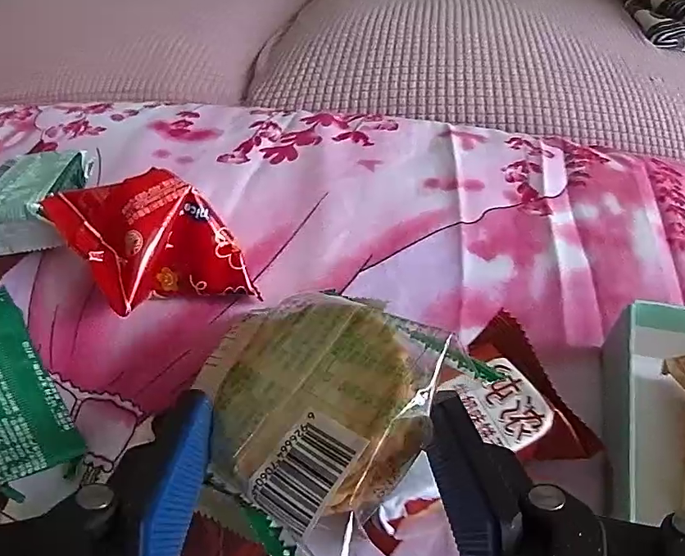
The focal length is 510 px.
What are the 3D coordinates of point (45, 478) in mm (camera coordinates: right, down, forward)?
(-108, 75, 152)

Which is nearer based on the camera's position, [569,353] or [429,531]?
[429,531]

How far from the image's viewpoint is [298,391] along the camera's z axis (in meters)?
0.11

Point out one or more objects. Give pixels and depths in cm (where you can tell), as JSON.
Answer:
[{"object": "clear cookie wrapper", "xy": [322, 420]}, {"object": "red snack bag", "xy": [151, 241], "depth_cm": 17.2}, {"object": "pink blanket", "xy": [469, 215], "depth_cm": 23.9}]

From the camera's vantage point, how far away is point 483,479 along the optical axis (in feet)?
0.26

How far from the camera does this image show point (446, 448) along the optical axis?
97 mm

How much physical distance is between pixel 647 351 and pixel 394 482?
0.13 meters

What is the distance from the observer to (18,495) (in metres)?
0.15

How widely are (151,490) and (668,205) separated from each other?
289 millimetres

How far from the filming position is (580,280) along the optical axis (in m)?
0.21

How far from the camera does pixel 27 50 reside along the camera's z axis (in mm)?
434

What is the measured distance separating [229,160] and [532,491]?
0.778 feet

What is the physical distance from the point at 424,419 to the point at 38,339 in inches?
6.64

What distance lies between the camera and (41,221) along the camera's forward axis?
20.1 cm

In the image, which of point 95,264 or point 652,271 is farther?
point 652,271

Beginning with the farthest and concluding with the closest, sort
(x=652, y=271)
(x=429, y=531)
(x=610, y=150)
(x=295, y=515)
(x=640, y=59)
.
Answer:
(x=640, y=59) > (x=610, y=150) > (x=652, y=271) > (x=429, y=531) > (x=295, y=515)

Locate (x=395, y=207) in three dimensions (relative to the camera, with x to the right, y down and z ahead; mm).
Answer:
(26, -34, 242)

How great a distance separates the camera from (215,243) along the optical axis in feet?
0.63
